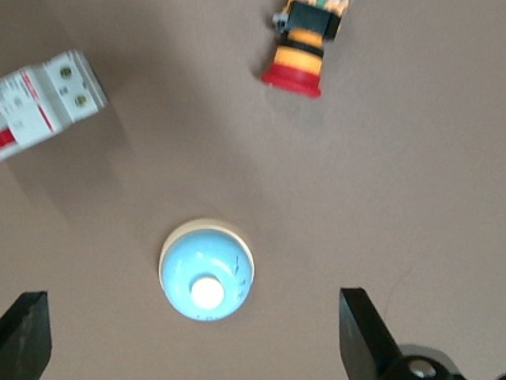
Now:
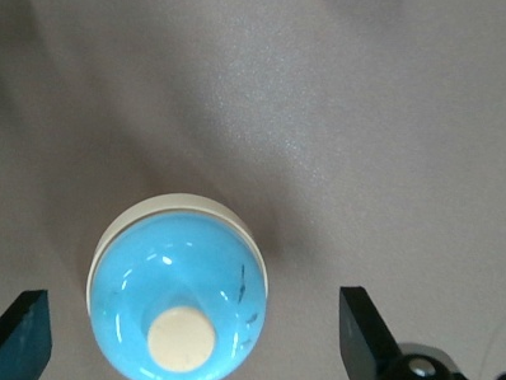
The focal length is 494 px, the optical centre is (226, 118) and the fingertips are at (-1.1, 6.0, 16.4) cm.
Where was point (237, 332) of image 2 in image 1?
[235, 289]
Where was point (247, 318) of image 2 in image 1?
[240, 282]
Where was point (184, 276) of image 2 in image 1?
[207, 262]
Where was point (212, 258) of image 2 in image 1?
[221, 253]
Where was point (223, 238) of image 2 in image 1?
[226, 242]
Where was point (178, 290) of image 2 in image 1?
[204, 269]
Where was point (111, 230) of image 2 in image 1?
[170, 239]
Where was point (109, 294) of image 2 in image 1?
[171, 272]
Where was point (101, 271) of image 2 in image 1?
[166, 261]
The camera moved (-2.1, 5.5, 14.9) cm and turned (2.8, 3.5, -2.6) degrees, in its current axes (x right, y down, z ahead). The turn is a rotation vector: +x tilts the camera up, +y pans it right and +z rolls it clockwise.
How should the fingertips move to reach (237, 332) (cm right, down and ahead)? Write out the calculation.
Match in image 1: (235, 289)
Lens distortion: small
With the camera's turn undone = (235, 289) rotated by (-2.8, -3.5, 2.6) degrees = (196, 316)
Disparity in x = 196 − 237 = -41 px
Pixels from centre = 196 − 226 = -30 px
Depth = (focal length × move right − pixels from centre × move ahead) ÷ disparity = (494 × (-2.1) − (-30) × 14.9) ÷ (-41) = (-1037.4 − (-447)) ÷ (-41) = -590.4 ÷ (-41) = 14.4 cm
Right of the camera = (x − centre x) × depth ÷ focal length = (237 − 226) × 14.4 ÷ 494 = 0.3 cm
Down from the camera = (y − centre y) × depth ÷ focal length = (332 − 118) × 14.4 ÷ 494 = 6.2 cm
Offset = (right, down, depth) − fingertips = (0.3, 6.2, 14.4) − (-1.1, 6.0, 16.4) = (1.4, 0.2, -2.0) cm
Between the fingers? yes
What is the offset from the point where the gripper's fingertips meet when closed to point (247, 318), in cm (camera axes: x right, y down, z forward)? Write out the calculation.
Match in image 1: (240, 282)
Lens distortion: small
With the camera's turn undone = (240, 282) rotated by (-2.8, -3.5, 2.6) degrees = (202, 309)
Disparity in x = 202 − 247 = -45 px
Pixels from centre = 202 − 226 = -24 px
Depth = (focal length × move right − pixels from centre × move ahead) ÷ disparity = (494 × (-2.1) − (-24) × 14.9) ÷ (-45) = (-1037.4 − (-357.6)) ÷ (-45) = -679.8 ÷ (-45) = 15.1 cm
Right of the camera = (x − centre x) × depth ÷ focal length = (247 − 226) × 15.1 ÷ 494 = 0.6 cm
Down from the camera = (y − centre y) × depth ÷ focal length = (318 − 118) × 15.1 ÷ 494 = 6.1 cm
Offset = (right, down, depth) − fingertips = (0.6, 6.1, 15.1) − (-1.1, 6.0, 16.4) = (1.7, 0.1, -1.3) cm
Between the fingers? yes
